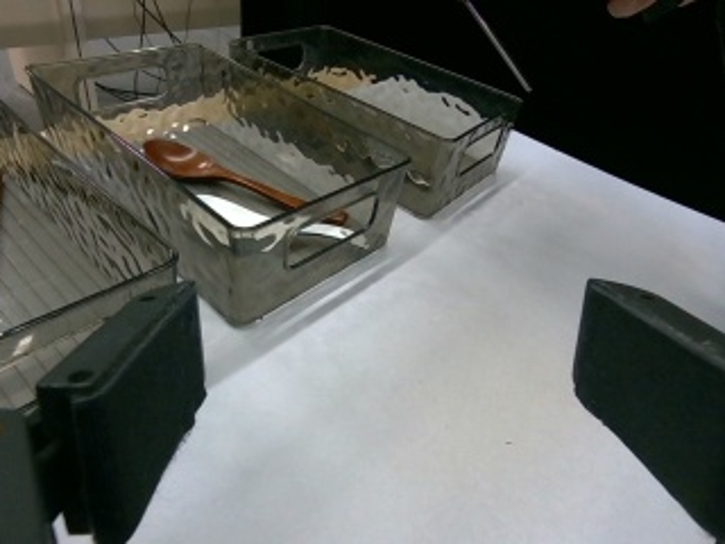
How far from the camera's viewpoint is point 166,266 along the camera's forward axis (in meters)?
0.221

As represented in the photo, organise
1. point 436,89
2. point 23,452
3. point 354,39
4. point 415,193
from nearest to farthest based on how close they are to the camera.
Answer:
point 23,452 → point 415,193 → point 436,89 → point 354,39

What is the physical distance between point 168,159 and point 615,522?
388 mm

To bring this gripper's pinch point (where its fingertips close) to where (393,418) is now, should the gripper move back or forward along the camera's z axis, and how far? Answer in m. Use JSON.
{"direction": "forward", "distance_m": 0.159}

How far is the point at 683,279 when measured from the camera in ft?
1.408

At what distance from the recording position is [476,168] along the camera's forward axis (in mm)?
466

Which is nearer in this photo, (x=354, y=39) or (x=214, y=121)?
(x=214, y=121)

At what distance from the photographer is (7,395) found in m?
0.238

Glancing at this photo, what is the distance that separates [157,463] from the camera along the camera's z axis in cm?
7.9

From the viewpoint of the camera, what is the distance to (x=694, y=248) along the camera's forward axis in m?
0.475

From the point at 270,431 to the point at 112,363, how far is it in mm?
198

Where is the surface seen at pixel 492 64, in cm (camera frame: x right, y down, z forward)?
(21.3, -34.0, 80.8)

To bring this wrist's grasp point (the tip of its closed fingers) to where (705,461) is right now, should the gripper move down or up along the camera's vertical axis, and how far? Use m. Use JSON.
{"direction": "down", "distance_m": 0.020}

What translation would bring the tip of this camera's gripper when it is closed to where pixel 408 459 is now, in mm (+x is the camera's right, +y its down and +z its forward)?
(17, 89, 142)

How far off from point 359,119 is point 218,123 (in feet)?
0.498

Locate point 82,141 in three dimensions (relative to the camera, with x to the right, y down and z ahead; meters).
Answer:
(-0.199, -0.093, 0.343)

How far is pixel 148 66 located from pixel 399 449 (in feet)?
1.272

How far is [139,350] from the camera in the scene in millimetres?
72

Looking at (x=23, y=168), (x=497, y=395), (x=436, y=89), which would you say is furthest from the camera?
(x=436, y=89)

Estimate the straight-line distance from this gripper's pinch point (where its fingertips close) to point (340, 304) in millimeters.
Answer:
221

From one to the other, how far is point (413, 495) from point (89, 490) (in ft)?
0.665

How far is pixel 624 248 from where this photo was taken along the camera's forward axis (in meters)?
0.454

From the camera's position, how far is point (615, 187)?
1.806 feet

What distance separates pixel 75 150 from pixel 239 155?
14.1 cm

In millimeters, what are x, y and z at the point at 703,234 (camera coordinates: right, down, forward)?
(343, -38, 499)

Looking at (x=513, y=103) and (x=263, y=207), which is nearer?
(x=263, y=207)

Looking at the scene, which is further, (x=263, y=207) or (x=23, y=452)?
(x=263, y=207)
